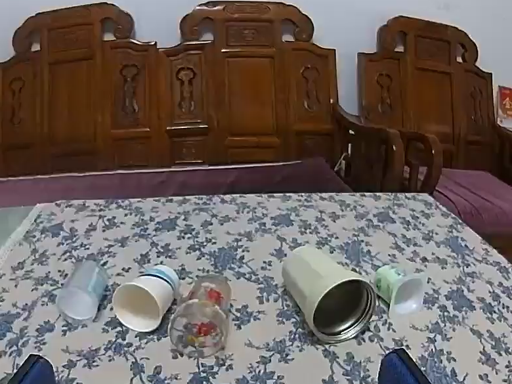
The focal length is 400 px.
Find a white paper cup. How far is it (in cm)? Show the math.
Location: (144, 300)
Edges: (126, 326), (162, 265)
Apparent size = sqrt((162 - 126)**2 + (326 - 265)**2) = 71 px
True size ~ 9.5 cm
Distance from the camera = focal length * true size / apparent size = 400 * 9.5 / 71 = 53.5 cm
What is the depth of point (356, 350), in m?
0.472
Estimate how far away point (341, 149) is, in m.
1.460
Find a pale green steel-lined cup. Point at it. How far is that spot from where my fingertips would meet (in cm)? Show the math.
Where the fingertips would meet: pixel (217, 347), depth ~ 13.1 cm
Pale green steel-lined cup: pixel (337, 300), depth ~ 51.9 cm
Forward = object depth - fingertip depth = 51.9 - 13.1 = 38.8 cm
Right of the fingertips ~ 15.9 cm
Down from the fingertips ~ 4.4 cm
Total distance = sqrt(forward**2 + right**2 + down**2) = sqrt(38.8**2 + 15.9**2 + 4.4**2) = 42.2 cm
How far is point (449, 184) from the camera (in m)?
1.286
